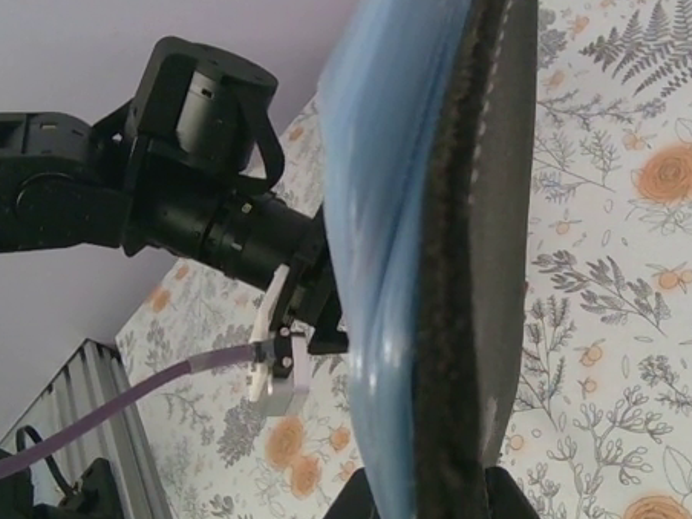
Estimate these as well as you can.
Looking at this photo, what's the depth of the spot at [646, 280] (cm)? About 37.2 cm from the camera.
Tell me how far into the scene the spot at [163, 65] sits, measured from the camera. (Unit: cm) Maybe 37.0 cm.
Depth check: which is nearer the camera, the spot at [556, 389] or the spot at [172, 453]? The spot at [556, 389], I think.
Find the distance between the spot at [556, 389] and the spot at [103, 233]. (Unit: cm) Roughly 27.5 cm in a straight line.
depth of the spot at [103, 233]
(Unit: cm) Around 38.5 cm.
